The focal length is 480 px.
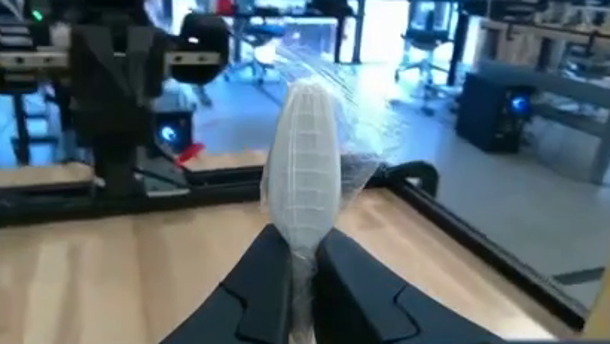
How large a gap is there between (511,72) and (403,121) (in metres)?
0.790

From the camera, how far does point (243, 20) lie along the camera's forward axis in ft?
13.961

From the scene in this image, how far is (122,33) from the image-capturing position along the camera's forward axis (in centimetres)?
35.8

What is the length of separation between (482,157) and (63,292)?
10.128 feet

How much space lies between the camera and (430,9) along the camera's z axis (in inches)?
184.79

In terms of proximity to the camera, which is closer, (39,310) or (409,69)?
(39,310)

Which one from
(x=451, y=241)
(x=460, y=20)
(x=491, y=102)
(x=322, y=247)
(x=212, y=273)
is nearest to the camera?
(x=322, y=247)

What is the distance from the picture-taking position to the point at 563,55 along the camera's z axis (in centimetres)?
338.6

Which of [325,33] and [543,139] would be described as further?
[325,33]

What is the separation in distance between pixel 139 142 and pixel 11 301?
22.0 centimetres

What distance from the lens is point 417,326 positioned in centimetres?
6.4

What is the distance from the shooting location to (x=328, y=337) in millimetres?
86

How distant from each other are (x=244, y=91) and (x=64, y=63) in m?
3.665

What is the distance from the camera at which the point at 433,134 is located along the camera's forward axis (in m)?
3.510

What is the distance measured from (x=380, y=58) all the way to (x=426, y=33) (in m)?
0.539

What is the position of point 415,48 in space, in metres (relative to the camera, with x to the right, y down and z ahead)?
(1.060, -1.195, 4.771)

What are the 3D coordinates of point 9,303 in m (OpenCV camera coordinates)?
(-0.257, 0.114, 0.399)

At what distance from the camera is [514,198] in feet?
8.774

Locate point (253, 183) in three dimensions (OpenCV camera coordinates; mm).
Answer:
(-67, 15, 622)

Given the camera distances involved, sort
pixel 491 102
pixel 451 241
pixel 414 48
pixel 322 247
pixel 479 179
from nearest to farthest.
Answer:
pixel 322 247
pixel 451 241
pixel 479 179
pixel 491 102
pixel 414 48

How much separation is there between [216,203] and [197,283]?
0.159m

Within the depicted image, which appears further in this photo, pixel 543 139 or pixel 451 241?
pixel 543 139

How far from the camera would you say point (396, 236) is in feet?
1.850
